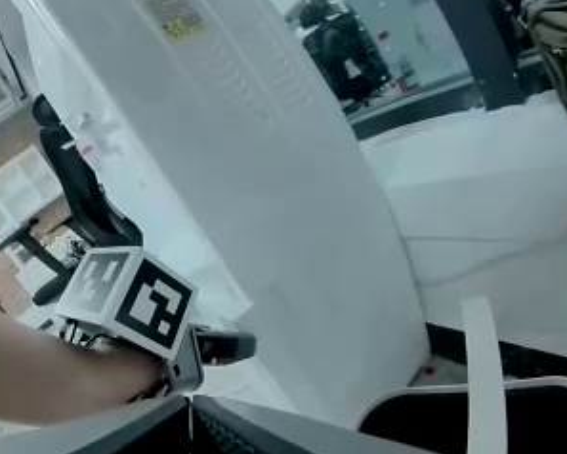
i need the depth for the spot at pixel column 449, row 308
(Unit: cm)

49.5 cm from the camera.

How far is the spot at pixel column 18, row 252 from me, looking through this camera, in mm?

Maybe 2361 mm.

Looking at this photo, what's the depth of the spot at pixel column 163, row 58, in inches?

10.2 in.

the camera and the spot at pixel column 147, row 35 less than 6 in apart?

nope

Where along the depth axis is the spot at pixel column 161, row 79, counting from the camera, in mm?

Roughly 258 mm.

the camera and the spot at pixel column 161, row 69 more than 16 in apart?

nope

